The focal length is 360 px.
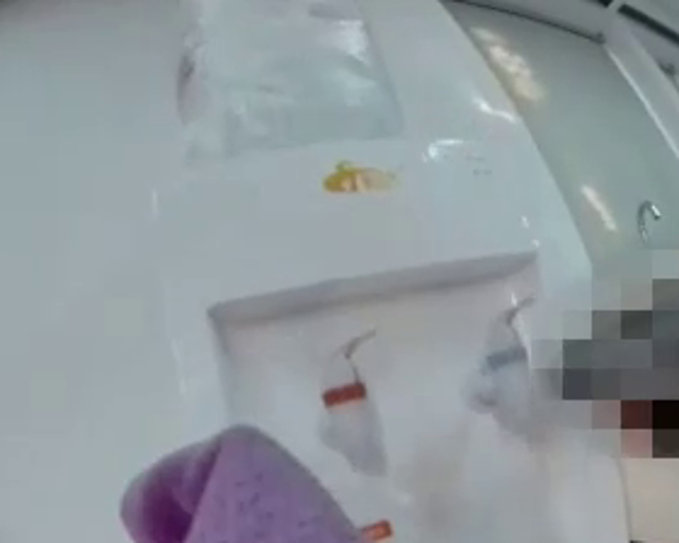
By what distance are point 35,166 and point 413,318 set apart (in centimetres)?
107.7

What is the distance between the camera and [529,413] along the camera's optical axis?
24.3 cm

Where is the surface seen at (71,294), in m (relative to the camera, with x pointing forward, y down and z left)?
(0.689, 0.021, 0.584)

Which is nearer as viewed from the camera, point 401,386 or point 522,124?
point 401,386

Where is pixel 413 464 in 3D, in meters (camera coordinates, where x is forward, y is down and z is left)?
(0.216, 0.123, -0.052)

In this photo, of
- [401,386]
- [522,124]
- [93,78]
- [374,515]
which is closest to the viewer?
[374,515]

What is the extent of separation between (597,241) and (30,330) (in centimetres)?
158.4

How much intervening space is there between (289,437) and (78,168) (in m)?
0.969

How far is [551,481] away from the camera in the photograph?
22.9cm

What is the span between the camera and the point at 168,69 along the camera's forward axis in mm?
1023

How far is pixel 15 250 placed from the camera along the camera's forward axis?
71.0 cm

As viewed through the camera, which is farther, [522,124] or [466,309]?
[522,124]

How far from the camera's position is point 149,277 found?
28.95 inches

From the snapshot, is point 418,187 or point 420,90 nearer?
point 418,187

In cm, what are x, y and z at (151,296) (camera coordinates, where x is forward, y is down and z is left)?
(71.8, 4.0, 39.5)

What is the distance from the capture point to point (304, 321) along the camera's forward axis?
9.53 inches

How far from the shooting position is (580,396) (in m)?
0.156

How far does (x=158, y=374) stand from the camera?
0.653m

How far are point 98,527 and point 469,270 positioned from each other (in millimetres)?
775

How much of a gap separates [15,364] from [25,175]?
523 mm

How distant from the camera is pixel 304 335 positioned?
0.781 feet

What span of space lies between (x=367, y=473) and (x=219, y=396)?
0.351 feet

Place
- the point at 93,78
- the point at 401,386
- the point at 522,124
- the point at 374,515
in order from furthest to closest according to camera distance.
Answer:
1. the point at 522,124
2. the point at 93,78
3. the point at 401,386
4. the point at 374,515
